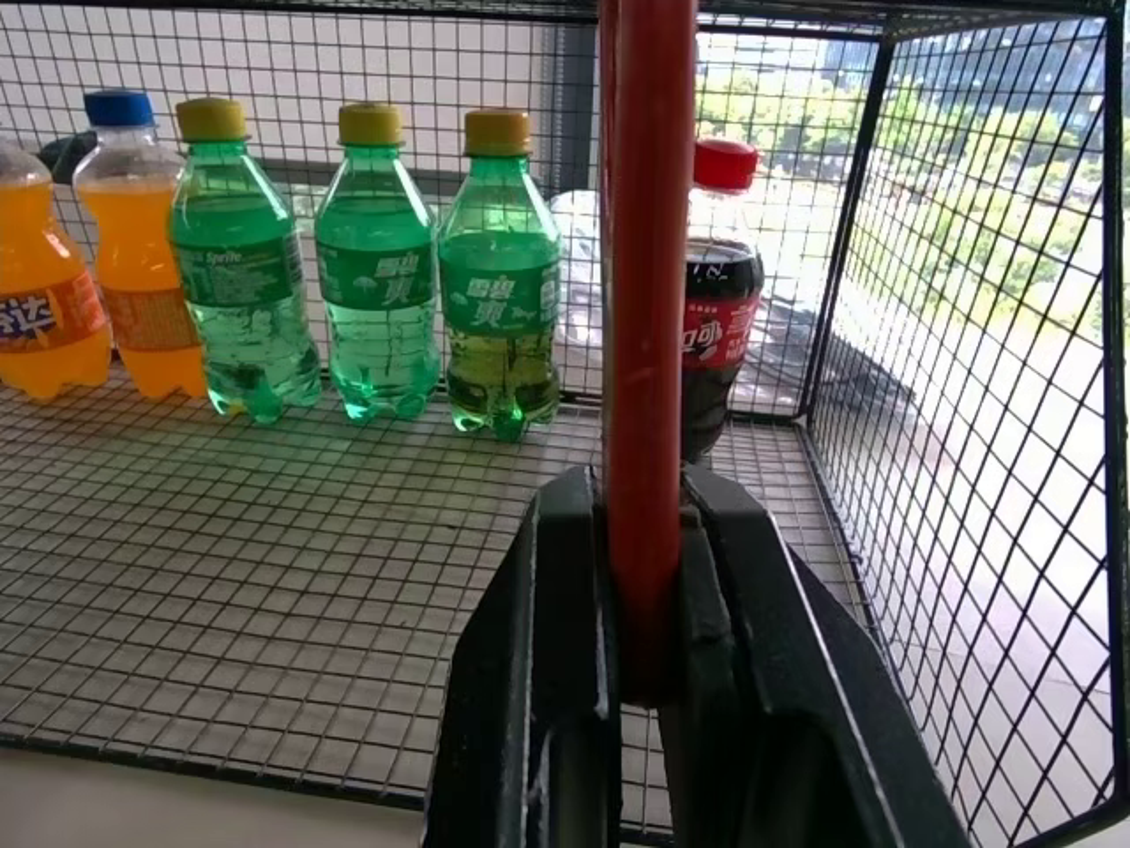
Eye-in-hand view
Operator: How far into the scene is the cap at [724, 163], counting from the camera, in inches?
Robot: The depth is 11.4 in.
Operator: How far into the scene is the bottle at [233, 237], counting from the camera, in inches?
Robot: The depth is 13.2 in.
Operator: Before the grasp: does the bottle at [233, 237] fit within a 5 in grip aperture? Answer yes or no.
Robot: yes
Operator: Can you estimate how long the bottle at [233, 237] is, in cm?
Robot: It's 15.9 cm long.
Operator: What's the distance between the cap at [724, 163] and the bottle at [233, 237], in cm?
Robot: roughly 23.2 cm
